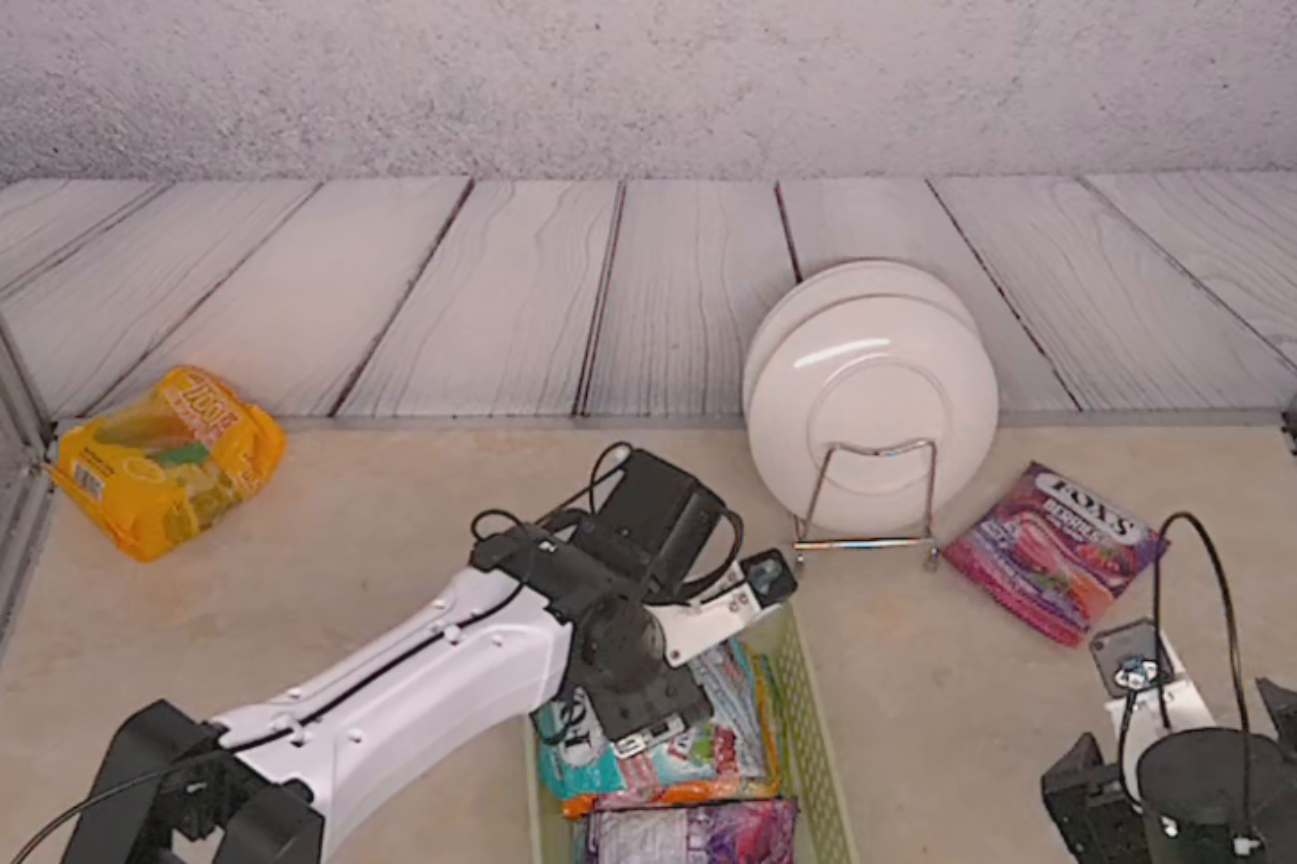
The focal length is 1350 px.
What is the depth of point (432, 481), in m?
1.208
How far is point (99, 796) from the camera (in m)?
0.519
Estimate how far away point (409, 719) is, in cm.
56.5
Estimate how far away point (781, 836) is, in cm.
91.5
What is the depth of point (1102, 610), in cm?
108.7
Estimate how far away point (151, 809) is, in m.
0.508
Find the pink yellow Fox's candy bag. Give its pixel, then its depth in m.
(769, 787), 0.947 m
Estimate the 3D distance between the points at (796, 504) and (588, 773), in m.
0.297
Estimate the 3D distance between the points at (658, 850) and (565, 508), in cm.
28.9
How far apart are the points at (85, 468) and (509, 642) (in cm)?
65.0
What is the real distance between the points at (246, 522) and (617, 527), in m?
0.536
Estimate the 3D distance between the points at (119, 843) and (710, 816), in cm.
48.5
